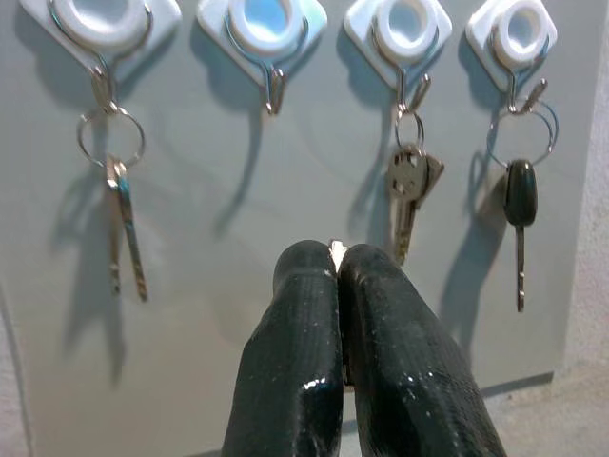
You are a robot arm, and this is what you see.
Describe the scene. Four metal hooks on white mounts are fixed in a row to a pale grey panel. Keys hang from three of them, while the second from the left is empty. Two black gripper fingers reach up from the bottom of the view, close together.
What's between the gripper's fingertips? A small, shiny metallic piece
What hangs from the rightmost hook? A black-headed key on a ring
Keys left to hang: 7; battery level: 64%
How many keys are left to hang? 7 keys
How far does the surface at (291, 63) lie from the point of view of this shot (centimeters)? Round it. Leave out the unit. 15
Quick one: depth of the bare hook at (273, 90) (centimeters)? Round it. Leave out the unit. 16
